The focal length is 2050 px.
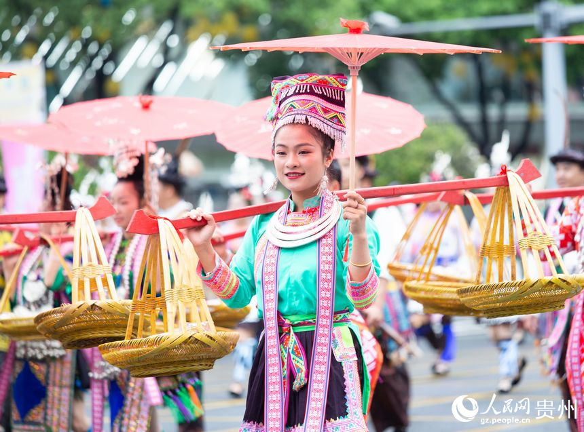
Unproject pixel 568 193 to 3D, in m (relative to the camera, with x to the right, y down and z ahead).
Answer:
(1.35, -0.11, 10.05)

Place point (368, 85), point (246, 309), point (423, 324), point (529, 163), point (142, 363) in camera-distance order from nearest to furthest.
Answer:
point (142, 363) < point (529, 163) < point (246, 309) < point (423, 324) < point (368, 85)

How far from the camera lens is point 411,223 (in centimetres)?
1063

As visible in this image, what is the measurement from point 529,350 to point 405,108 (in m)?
14.8

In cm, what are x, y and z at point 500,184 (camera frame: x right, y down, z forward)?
(88, -14, 870)

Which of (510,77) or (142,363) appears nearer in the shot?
(142,363)

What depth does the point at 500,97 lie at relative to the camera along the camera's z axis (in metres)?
56.4

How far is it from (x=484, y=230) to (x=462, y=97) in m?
54.8

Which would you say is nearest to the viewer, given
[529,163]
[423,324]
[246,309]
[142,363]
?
[142,363]

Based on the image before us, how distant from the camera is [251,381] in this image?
816 centimetres

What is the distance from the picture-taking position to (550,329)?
1356 centimetres

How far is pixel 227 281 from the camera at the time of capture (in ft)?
26.5

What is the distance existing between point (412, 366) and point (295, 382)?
16.5m

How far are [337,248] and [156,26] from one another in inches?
1497

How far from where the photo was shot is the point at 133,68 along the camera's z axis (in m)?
58.6

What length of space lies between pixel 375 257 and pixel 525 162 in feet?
4.20

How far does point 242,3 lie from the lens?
42.1 meters

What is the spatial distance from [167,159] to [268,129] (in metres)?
2.54

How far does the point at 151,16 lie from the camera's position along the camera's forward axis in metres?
44.7

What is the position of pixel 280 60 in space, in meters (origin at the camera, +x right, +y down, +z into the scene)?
(-0.29, -3.74, 49.41)

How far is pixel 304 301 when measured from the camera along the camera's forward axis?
25.8 feet

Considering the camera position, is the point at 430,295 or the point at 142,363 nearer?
the point at 142,363
